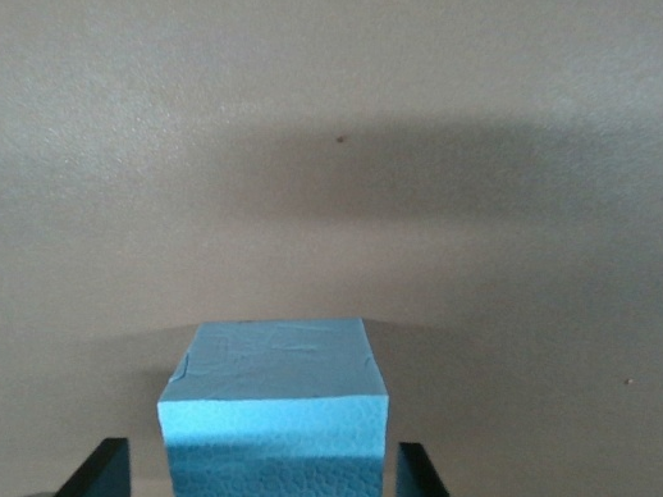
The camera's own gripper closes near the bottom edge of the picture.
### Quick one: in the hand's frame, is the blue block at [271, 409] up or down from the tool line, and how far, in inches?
Move 1.4 inches up.

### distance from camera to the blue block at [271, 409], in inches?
The depth is 4.8 inches.

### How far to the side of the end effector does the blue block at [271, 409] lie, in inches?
Probably 0.2 inches right.

